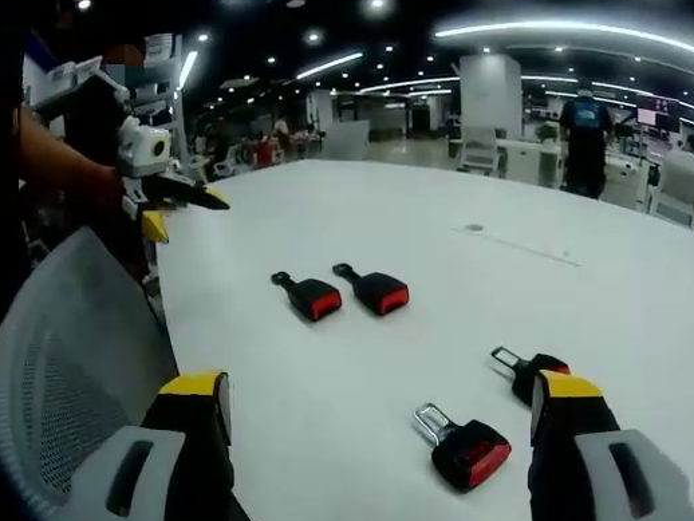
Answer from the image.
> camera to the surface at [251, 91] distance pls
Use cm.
534.3 cm
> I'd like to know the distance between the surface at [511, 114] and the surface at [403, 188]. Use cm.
424.8 cm
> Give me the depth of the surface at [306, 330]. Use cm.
36.7 cm
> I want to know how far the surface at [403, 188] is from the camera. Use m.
1.011 m
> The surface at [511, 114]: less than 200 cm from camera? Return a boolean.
false
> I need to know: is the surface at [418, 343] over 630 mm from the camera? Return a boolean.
false
